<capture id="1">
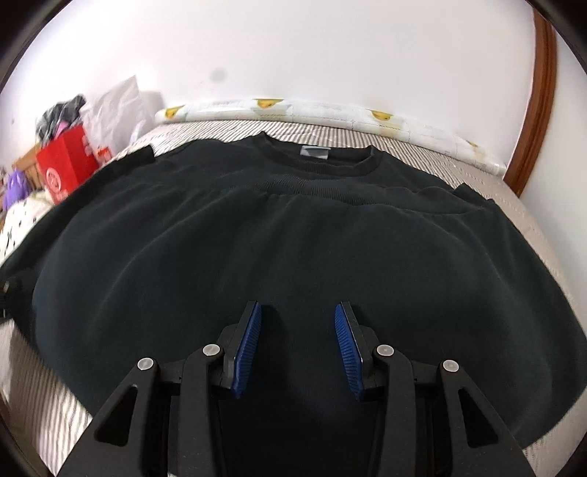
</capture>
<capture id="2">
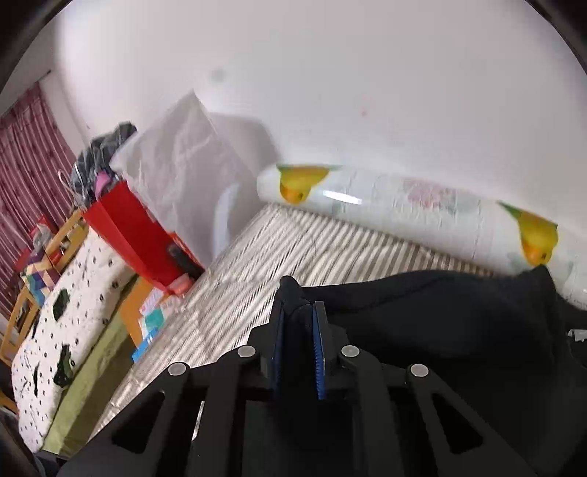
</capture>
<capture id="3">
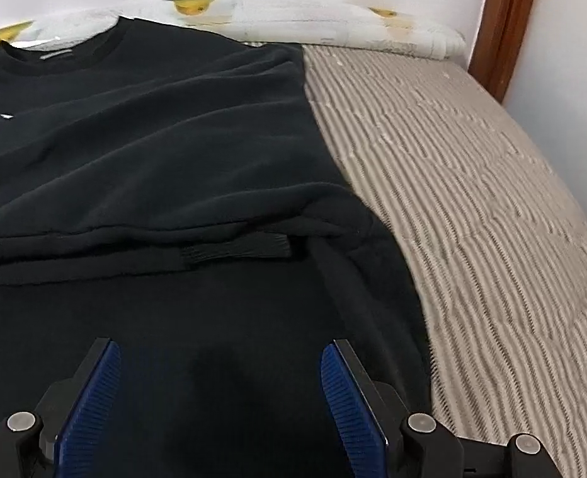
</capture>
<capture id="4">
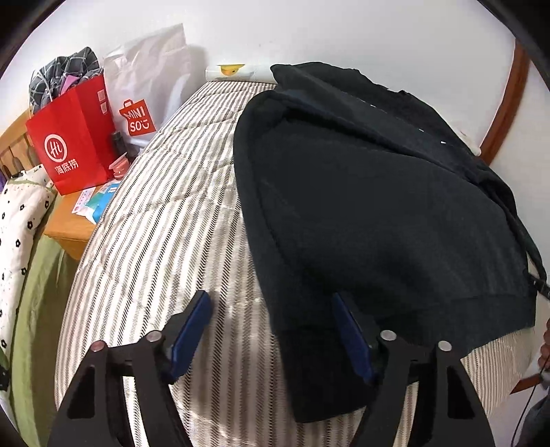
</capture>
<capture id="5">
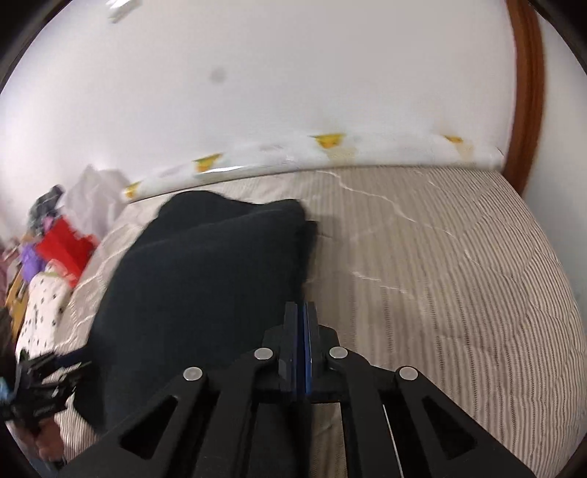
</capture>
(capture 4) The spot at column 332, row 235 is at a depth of 5.1 inches.
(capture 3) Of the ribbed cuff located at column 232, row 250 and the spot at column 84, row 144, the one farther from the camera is the spot at column 84, row 144.
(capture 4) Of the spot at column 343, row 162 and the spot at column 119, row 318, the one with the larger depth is the spot at column 343, row 162.
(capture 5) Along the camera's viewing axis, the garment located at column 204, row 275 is 6.8 inches out.
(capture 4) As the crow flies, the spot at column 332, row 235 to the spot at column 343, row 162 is 3.0 inches.
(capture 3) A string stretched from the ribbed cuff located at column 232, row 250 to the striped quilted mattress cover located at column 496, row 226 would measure 7.7 inches.
